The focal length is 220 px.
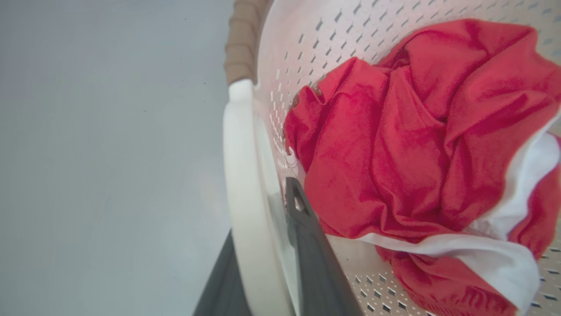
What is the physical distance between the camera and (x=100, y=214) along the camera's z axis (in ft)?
1.244

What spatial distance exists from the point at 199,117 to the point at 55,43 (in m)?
0.296

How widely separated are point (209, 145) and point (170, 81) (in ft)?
0.433

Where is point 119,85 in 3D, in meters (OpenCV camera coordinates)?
(-0.284, -0.120, 0.370)

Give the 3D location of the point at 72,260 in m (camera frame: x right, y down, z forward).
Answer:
(-0.385, 0.201, 0.379)

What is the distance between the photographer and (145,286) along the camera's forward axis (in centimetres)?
38.9

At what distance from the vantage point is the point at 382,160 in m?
0.151

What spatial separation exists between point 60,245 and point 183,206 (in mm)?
244

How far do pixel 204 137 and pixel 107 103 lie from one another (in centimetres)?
18.1

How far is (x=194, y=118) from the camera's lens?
380 millimetres

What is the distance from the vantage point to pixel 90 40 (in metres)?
0.363

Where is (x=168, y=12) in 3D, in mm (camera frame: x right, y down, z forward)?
(-195, -250, 367)

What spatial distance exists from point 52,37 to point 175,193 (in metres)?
0.362

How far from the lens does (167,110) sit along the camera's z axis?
37.7cm

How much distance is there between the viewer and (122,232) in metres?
0.383

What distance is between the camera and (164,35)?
36.9 centimetres

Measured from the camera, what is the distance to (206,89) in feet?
1.240

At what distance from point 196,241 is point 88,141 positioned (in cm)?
26.5
